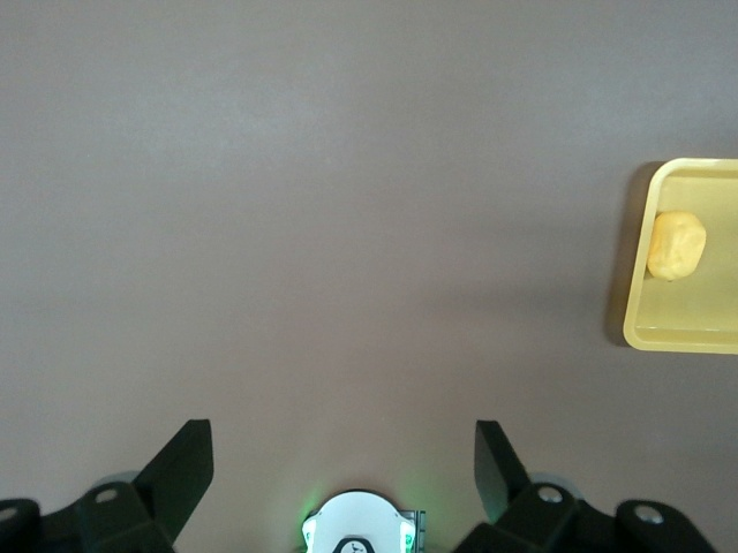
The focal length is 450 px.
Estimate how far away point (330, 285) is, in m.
0.648
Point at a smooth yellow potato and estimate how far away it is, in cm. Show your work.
Pixel: (680, 235)
Edges: (670, 280), (684, 211)
Size in pixels = sqrt((684 - 670)^2 + (280 - 211)^2) = 70 px
Actual size ≈ 9.2 cm
Depth = focal length * actual size / size in pixels = 450 * 9.2 / 70 = 59.1 cm
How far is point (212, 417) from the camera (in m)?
0.715
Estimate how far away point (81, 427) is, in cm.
73.4
